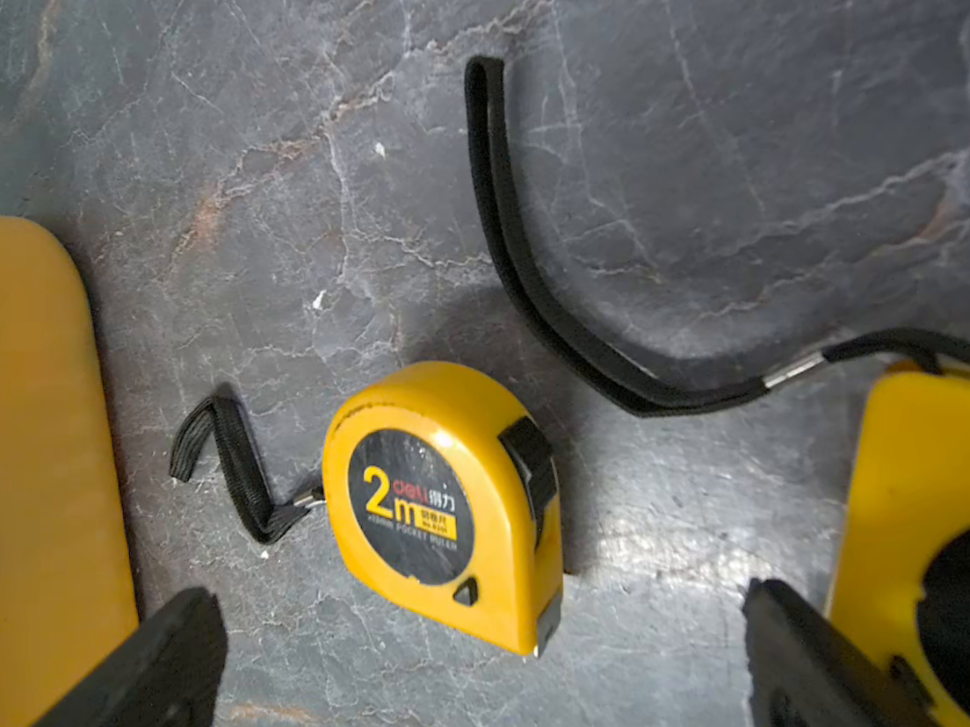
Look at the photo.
Hey, is the hand aimed at the rounded yellow tape measure at (439,456) to within about 0.8 in? Return JSON.
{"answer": true}
remaining TCP advance to the rounded yellow tape measure at (439,456) in inches? Return JSON.
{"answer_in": 1.5}
